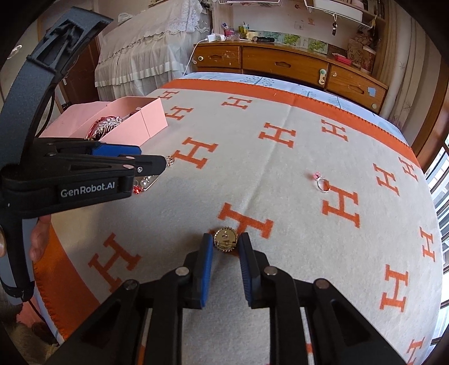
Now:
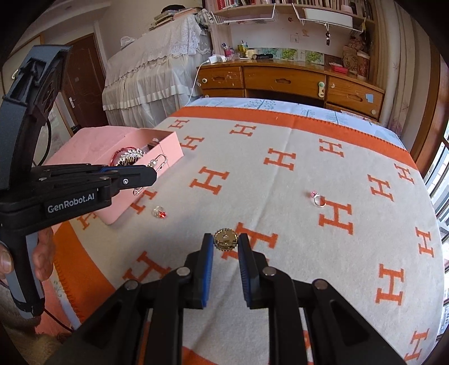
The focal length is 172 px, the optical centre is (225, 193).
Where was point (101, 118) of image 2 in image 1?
[92, 95]
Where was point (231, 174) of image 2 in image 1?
[220, 146]
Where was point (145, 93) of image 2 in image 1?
[138, 69]
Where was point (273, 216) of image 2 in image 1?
[268, 198]
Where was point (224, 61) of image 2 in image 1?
[222, 40]
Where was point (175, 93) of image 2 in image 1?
[169, 70]
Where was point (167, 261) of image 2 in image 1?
[136, 246]
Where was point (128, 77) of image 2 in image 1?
[122, 53]
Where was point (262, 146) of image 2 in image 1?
[258, 120]
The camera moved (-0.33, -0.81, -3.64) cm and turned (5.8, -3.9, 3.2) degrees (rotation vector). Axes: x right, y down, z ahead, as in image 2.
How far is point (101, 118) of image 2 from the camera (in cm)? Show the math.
Same point in image 1: (92, 95)
Lens distortion: too large to triangulate
Depth by eye ≈ 230.8 cm
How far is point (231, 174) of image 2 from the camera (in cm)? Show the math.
Same point in image 1: (220, 146)
Lens distortion: small
Without the rotation = (220, 146) rotated by (-5.8, 3.9, -3.2) degrees = (230, 164)
Shift in y = 164 - 174 = -10 px
Pixels from centre = 164 - 193 = -29 px
Depth = (focal length * move down - pixels from centre * move ahead) / shift = (172 * (-0.81) - (-29) * (-3.64)) / (-10) = (-139.32 - 105.56) / (-10) = -244.88 / (-10) = 24.5 cm
